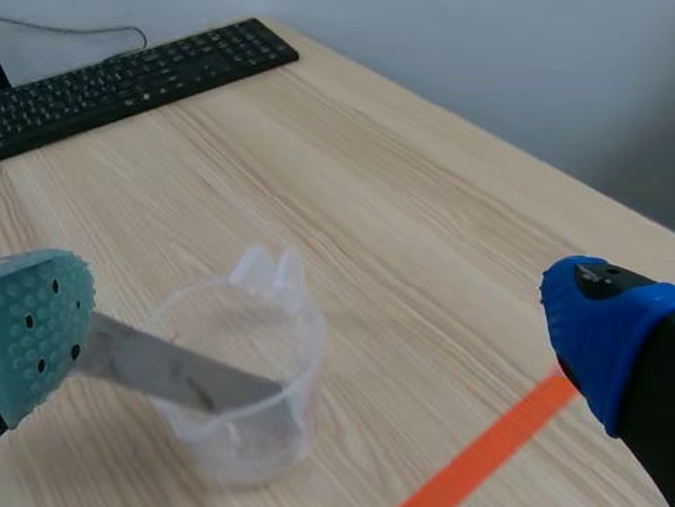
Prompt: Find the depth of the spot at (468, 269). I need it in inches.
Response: Close to 16.5 in.

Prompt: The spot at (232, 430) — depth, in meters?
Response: Roughly 0.266 m from the viewpoint.

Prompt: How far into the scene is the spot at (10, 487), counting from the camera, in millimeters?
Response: Looks like 318 mm.

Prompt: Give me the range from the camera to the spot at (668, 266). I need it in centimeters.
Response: 41.0 cm, roughly.

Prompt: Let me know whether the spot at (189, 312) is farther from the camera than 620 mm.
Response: No

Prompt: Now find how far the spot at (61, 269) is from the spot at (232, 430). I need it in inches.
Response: Straight line: 7.3 in.

